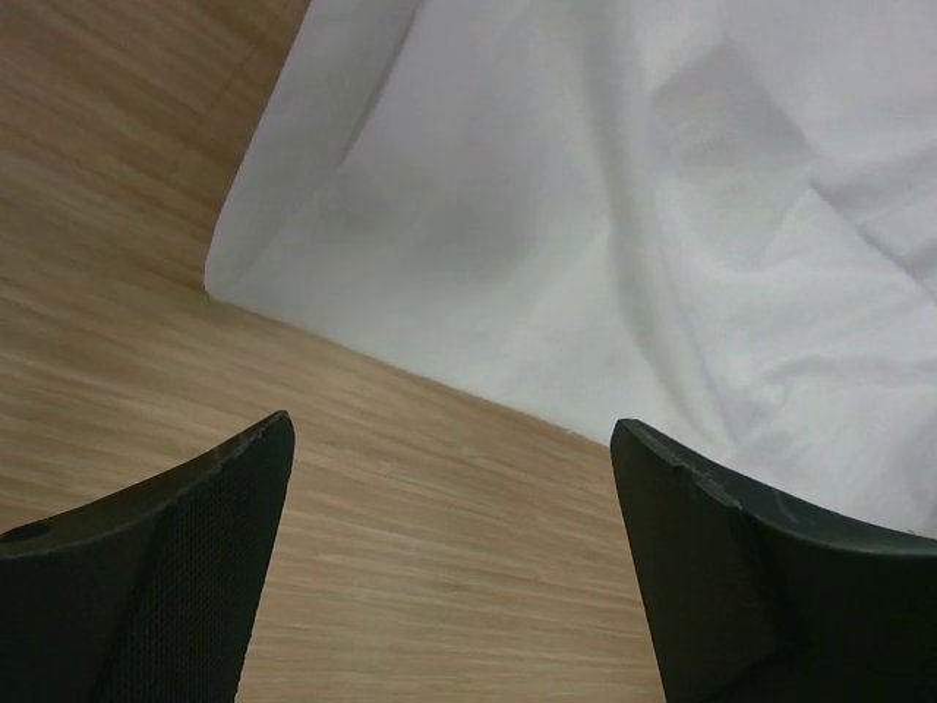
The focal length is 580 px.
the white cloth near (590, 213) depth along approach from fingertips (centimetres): 7.6
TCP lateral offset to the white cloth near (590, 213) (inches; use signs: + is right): 1.7
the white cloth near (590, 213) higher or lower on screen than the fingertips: higher
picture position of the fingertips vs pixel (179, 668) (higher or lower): higher
